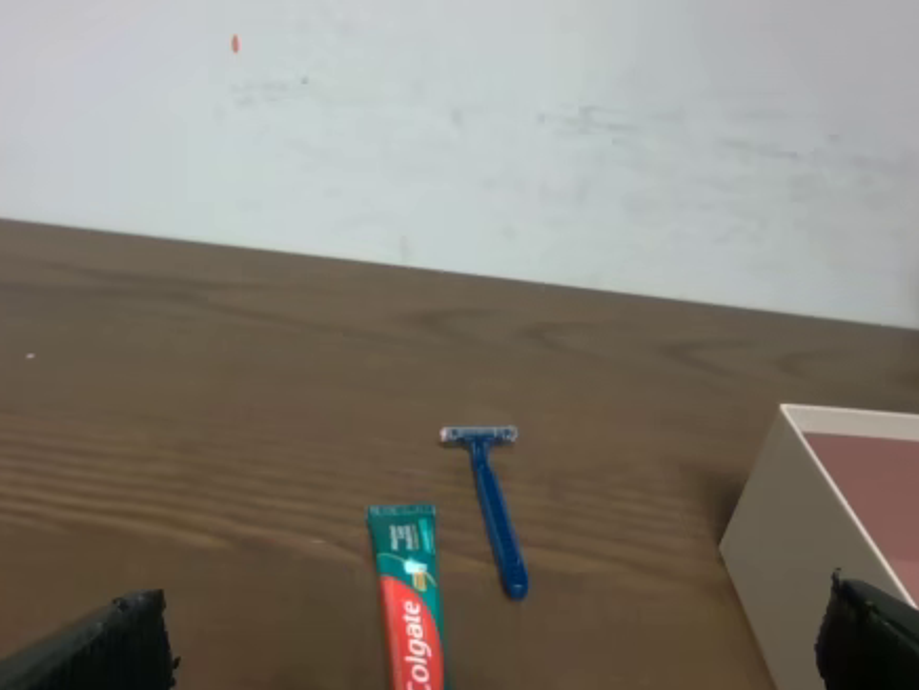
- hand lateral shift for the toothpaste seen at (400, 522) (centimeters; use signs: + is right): -3.9
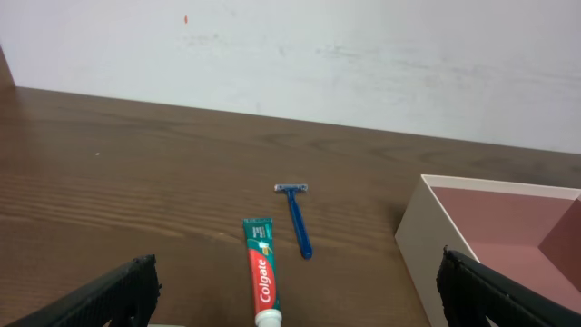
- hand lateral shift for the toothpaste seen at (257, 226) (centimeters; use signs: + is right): -3.9
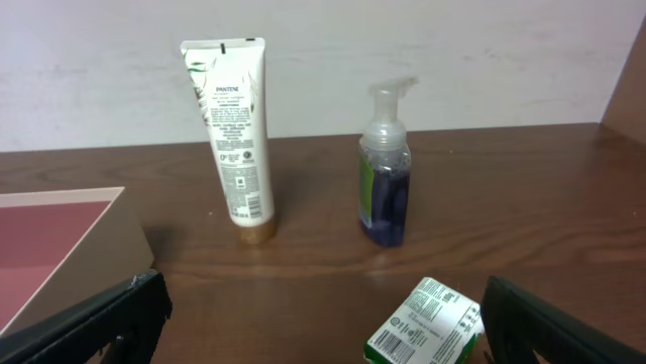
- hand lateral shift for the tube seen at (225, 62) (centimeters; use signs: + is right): -8.4
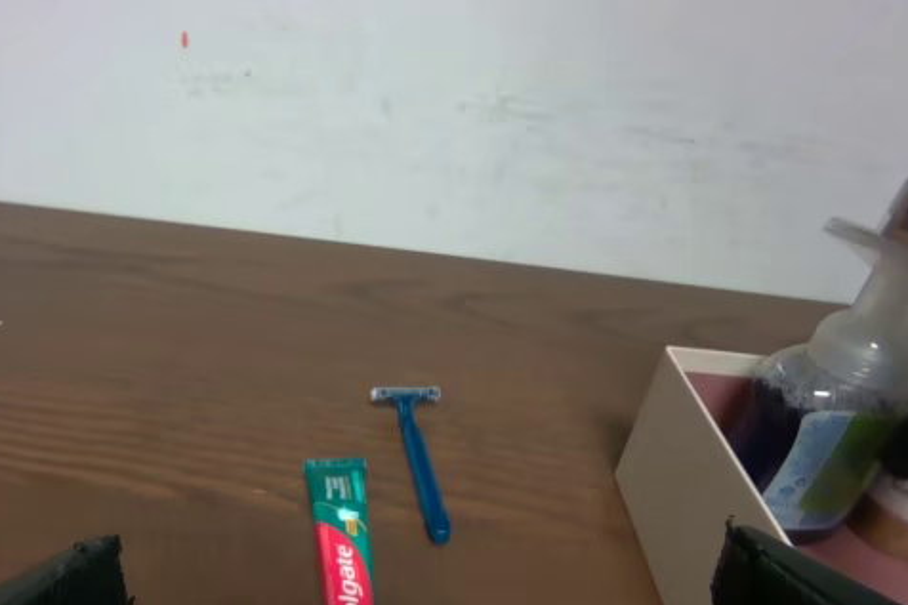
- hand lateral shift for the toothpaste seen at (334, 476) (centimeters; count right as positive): -3.9
